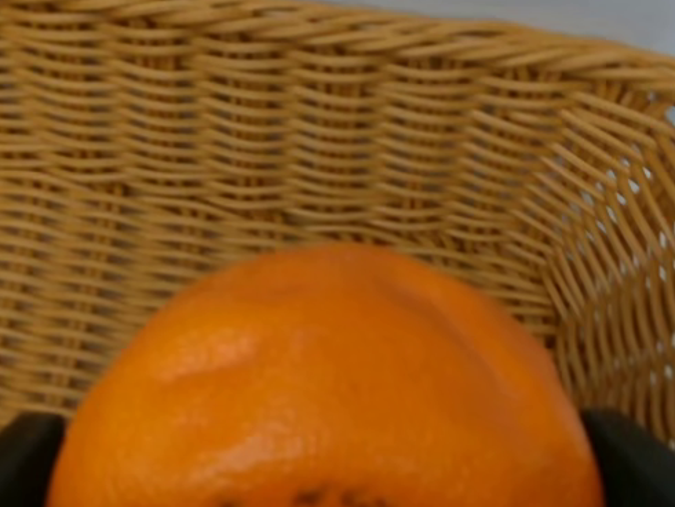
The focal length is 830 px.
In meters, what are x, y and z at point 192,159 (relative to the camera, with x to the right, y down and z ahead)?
(-0.041, -0.027, 0.234)

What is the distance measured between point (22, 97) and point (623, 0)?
15.7cm

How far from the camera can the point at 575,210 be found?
0.23 metres

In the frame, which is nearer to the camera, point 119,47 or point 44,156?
point 119,47

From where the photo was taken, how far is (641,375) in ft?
0.66

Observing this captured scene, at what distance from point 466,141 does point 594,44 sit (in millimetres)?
39

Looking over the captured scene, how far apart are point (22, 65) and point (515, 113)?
129 millimetres

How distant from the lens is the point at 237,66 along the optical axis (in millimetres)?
209

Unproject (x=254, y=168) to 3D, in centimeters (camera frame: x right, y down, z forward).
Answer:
(-2.3, -2.4, 23.2)

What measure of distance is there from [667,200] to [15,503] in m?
0.17

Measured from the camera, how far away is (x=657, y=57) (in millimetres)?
209

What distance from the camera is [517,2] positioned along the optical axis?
213 mm

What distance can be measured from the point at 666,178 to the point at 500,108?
4.3cm

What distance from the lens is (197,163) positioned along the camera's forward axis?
0.23 metres

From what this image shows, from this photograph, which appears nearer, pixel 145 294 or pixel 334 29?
pixel 334 29

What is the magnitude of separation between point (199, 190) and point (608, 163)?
0.11 m

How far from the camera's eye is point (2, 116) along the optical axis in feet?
0.75

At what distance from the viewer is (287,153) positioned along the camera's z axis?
22.8 centimetres

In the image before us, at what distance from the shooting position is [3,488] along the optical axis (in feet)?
0.32

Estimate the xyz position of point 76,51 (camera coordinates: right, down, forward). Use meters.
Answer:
(-0.067, -0.051, 0.209)
